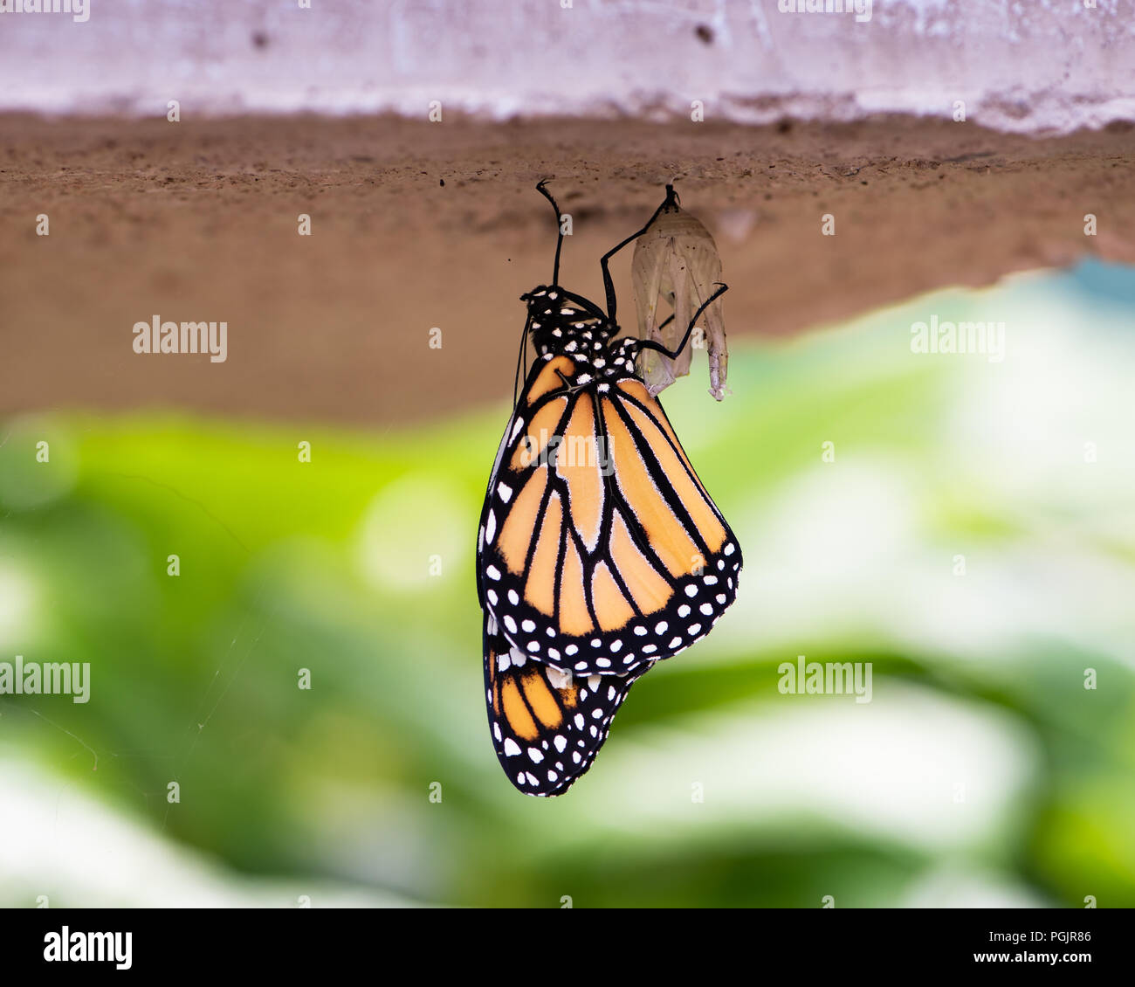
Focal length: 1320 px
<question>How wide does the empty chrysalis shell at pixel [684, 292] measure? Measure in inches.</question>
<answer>0.4</answer>
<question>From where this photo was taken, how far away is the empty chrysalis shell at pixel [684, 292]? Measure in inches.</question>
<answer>5.6</answer>
